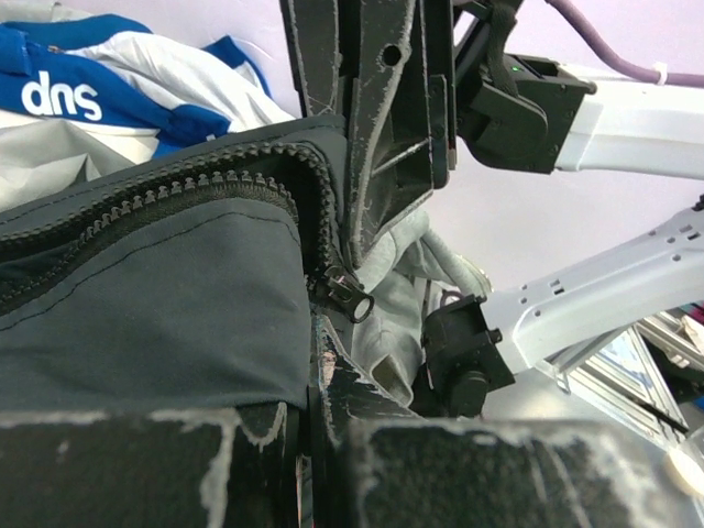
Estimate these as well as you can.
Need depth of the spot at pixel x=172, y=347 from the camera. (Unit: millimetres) Approximately 91 mm.
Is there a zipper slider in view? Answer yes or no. Yes.
